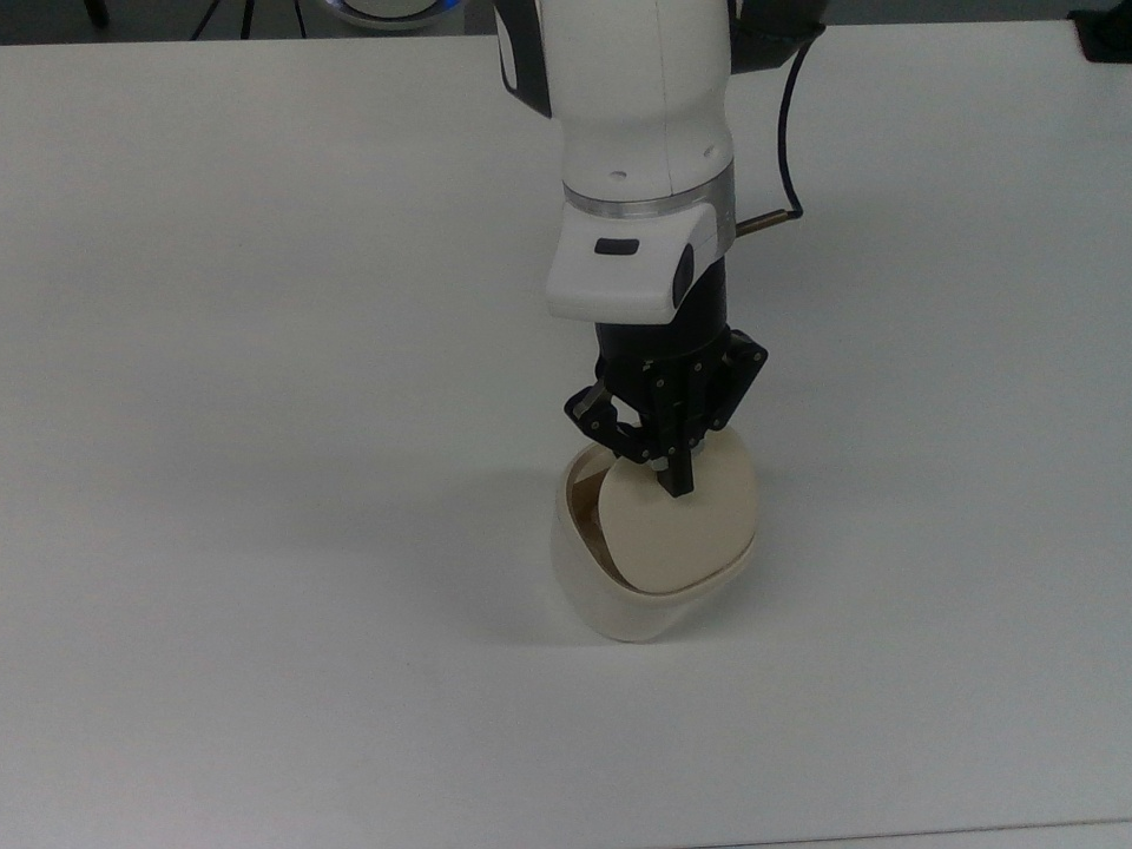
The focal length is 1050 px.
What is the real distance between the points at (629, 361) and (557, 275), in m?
0.103
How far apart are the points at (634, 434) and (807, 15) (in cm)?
25.2
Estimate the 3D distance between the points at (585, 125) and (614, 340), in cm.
12.8
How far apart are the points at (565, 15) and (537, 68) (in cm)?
6.4
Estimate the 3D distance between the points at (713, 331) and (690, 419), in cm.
7.3
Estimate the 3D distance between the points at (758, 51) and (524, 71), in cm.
13.2
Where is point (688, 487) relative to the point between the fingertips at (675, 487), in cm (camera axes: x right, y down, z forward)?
0.6, -0.1, -1.2
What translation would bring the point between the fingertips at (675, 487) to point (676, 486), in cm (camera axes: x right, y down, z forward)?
-0.2, -0.2, -1.6
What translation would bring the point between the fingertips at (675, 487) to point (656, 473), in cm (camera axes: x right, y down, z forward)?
-1.5, -1.0, -1.6
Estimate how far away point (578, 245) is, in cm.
51.8
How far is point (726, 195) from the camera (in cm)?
52.7
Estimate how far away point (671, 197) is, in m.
0.508
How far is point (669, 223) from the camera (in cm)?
50.8
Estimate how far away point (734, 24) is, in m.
0.548
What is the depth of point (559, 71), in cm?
49.1
